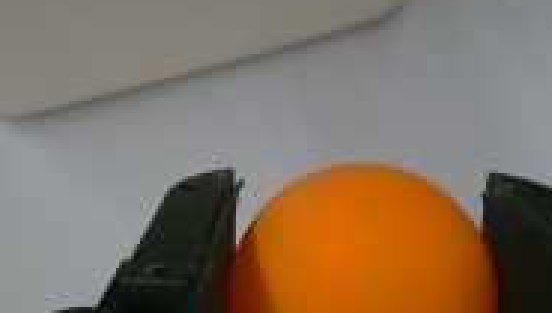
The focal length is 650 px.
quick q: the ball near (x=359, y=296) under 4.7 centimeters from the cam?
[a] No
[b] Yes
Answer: [a]
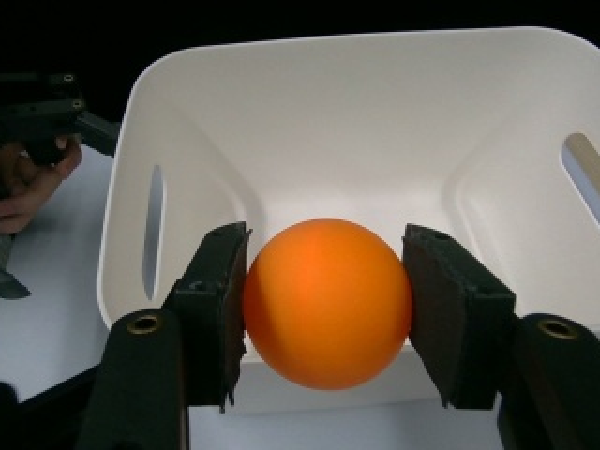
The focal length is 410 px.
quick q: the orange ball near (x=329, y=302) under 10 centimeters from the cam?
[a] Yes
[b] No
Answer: [a]
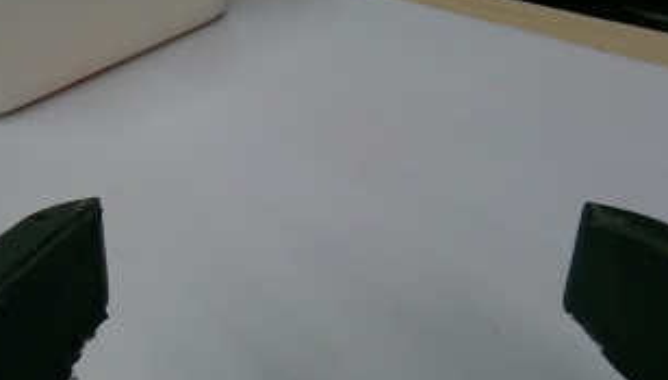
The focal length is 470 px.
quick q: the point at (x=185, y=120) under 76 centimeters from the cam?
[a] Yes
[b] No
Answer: [a]
